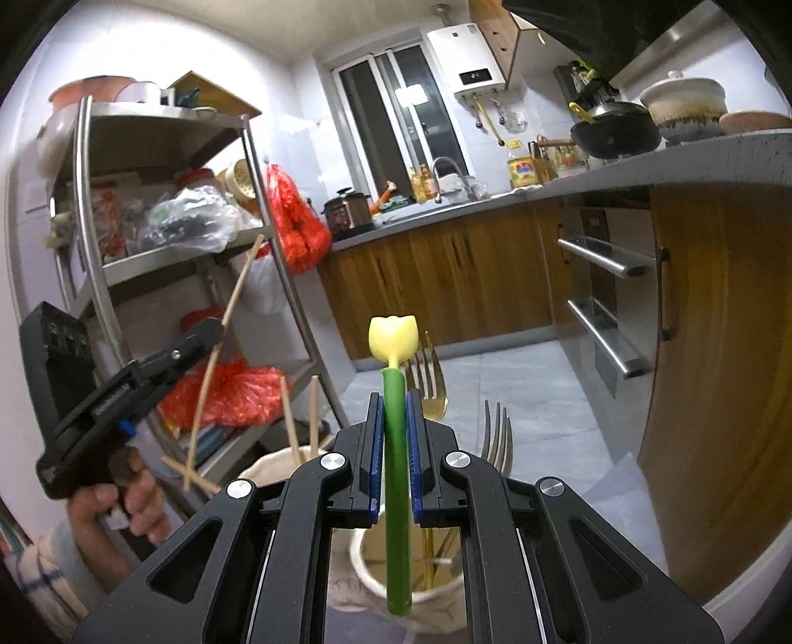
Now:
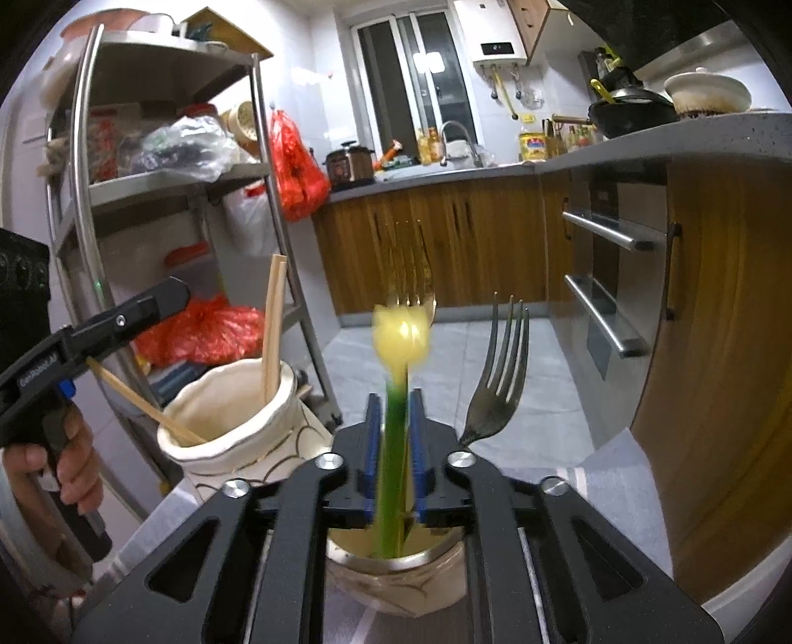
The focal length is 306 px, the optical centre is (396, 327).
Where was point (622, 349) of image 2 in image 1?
[626, 371]
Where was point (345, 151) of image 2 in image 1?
[342, 199]
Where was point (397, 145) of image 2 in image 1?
[391, 186]
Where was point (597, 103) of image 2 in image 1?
[578, 124]
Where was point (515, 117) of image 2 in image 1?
[502, 143]
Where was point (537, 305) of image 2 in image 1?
[544, 330]
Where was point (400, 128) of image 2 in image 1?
[392, 166]
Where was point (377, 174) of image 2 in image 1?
[375, 217]
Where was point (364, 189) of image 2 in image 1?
[365, 236]
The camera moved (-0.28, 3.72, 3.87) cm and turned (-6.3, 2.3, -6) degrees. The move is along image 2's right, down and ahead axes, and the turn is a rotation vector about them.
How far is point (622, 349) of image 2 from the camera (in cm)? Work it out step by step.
Match in image 1: (626, 371)
Lens distortion: too large to triangulate
Depth ≈ 47.1 cm
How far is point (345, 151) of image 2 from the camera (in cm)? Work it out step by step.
Match in image 1: (342, 199)
Lens distortion: too large to triangulate
Depth ≈ 147.0 cm
